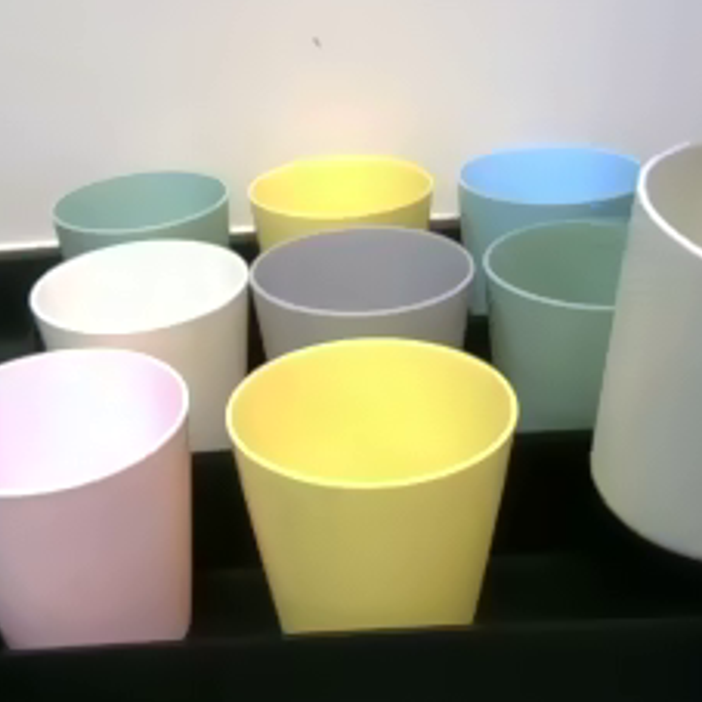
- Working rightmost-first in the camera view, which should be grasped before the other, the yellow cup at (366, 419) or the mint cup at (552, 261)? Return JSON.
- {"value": "the mint cup"}
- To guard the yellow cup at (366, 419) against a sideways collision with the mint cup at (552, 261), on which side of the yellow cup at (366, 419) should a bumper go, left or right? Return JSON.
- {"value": "right"}
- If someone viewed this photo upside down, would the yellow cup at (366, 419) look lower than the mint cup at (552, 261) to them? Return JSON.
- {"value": "no"}
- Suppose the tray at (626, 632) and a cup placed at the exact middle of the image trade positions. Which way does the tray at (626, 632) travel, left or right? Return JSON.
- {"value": "left"}
